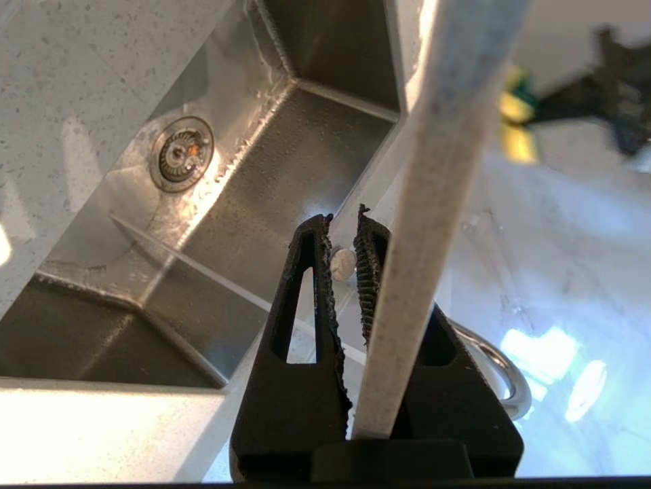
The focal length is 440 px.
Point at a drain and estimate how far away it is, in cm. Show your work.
Pixel: (182, 150)
Edges: (154, 181), (208, 127)
Apparent span = √((208 − 154)² + (181 − 127)²) = 76 px
True span ≈ 11.8 cm
Distance = focal length × true span / apparent span = 440 × 11.8 / 76 = 68.3 cm
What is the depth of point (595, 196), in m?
0.70
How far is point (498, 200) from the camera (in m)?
0.74
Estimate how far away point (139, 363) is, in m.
0.52
